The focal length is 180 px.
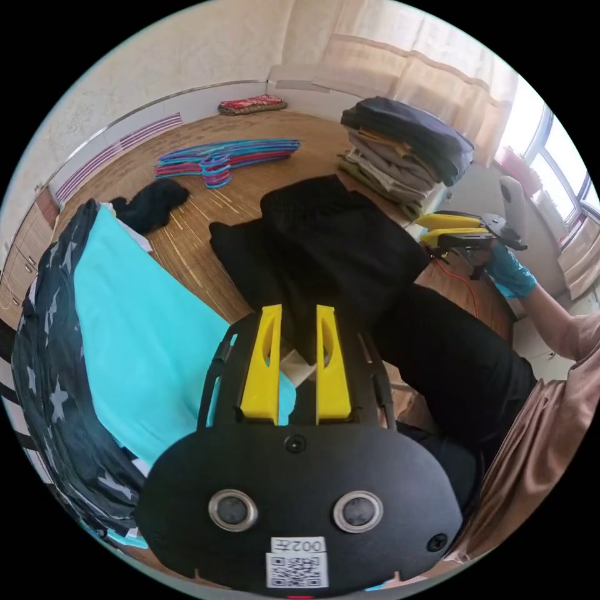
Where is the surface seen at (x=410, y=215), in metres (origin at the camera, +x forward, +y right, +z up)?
(0.408, 0.307, 0.253)

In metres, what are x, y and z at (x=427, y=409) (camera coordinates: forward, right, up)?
(0.305, 0.288, -0.239)

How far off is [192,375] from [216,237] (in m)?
0.20

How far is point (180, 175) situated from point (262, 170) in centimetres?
27.7

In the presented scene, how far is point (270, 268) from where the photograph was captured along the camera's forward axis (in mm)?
239

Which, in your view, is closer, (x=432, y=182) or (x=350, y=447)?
(x=350, y=447)

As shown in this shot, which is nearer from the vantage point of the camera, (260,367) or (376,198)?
(260,367)

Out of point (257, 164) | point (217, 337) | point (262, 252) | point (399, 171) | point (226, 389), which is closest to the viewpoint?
point (226, 389)

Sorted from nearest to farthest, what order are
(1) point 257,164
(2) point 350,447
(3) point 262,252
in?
(2) point 350,447 < (3) point 262,252 < (1) point 257,164

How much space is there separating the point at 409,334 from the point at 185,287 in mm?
401

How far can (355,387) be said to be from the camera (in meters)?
0.07

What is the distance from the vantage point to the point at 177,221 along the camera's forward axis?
0.30 m

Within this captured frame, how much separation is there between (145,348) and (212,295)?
0.12m

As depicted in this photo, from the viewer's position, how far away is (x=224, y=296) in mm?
241

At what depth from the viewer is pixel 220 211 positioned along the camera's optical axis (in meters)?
0.32

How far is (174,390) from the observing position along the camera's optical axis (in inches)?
5.90

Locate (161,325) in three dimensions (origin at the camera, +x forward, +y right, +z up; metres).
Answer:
(0.186, -0.184, -0.026)

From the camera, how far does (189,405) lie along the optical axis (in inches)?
5.91

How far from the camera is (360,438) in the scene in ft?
0.15

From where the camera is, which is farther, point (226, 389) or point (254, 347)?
point (254, 347)

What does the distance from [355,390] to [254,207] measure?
385mm

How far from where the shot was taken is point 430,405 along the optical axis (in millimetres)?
271

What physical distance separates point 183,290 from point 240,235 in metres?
0.12
